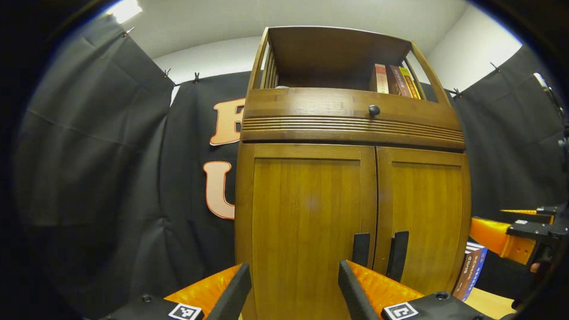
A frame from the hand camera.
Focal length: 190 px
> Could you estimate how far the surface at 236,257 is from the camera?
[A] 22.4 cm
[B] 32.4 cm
B
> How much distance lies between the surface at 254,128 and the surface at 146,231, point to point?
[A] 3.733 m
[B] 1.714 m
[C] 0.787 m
C
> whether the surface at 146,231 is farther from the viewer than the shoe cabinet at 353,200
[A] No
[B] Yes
B
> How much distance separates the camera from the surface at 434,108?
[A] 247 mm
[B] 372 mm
B
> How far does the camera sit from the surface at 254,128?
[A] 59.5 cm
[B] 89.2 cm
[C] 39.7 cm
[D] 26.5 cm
C
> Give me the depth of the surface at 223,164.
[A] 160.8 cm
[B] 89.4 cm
B
